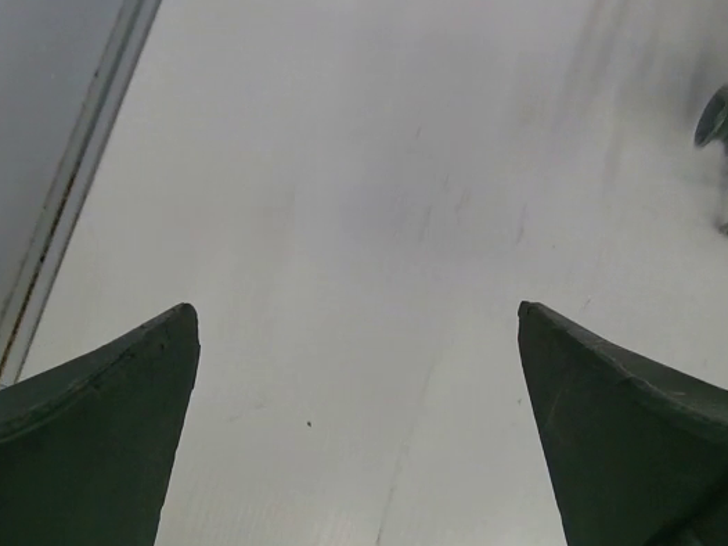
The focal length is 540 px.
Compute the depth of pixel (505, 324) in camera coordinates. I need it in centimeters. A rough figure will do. About 27 centimeters
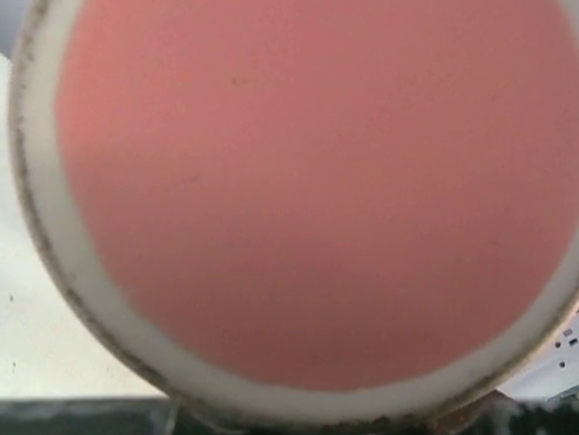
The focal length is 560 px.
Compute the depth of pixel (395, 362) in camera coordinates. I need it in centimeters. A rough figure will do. About 6 centimeters
